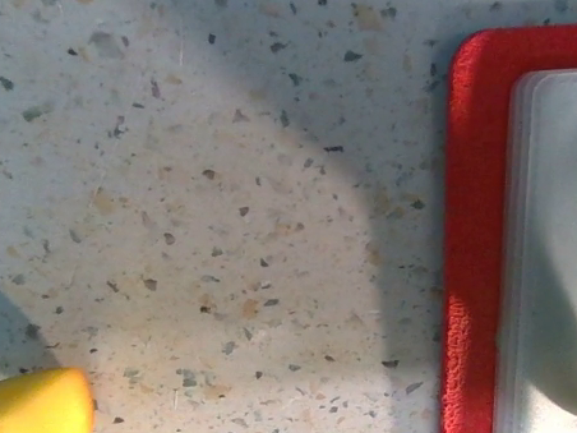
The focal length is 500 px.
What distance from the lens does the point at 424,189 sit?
85mm

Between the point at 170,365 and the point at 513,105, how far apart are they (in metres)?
0.078

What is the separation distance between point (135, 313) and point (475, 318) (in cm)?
6.2

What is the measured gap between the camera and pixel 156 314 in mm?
94

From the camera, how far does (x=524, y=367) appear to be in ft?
0.302

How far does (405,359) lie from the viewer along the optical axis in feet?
0.315

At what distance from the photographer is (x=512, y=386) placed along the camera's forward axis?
0.307ft

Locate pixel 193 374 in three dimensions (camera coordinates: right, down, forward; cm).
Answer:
(-1.8, 3.1, 9.8)

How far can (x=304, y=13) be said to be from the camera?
0.077m

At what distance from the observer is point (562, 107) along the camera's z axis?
77mm

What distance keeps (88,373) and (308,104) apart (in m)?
0.066

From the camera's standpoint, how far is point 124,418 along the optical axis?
0.332 feet

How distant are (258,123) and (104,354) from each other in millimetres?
53

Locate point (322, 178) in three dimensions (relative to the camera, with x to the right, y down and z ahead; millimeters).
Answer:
(6, -7, 85)

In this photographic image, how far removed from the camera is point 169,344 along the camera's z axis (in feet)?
0.314

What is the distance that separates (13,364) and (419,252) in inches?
3.12

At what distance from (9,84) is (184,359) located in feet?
0.184

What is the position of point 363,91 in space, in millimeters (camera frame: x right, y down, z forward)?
(12, -20, 80)
